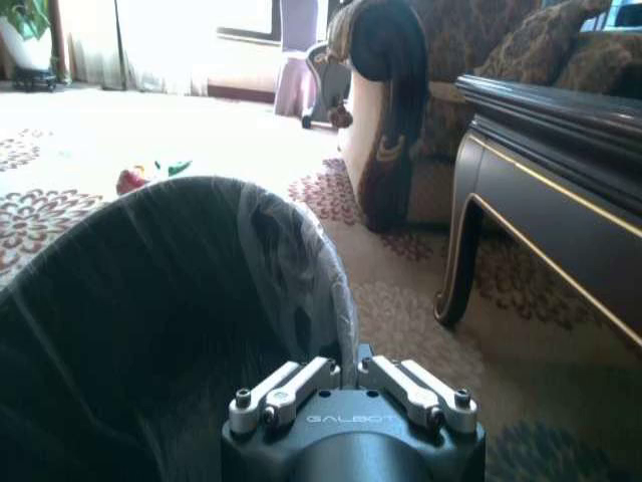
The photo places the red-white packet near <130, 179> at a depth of 1.26 meters.
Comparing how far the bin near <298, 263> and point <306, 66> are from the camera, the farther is point <306, 66>.
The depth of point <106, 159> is 1.69 meters.
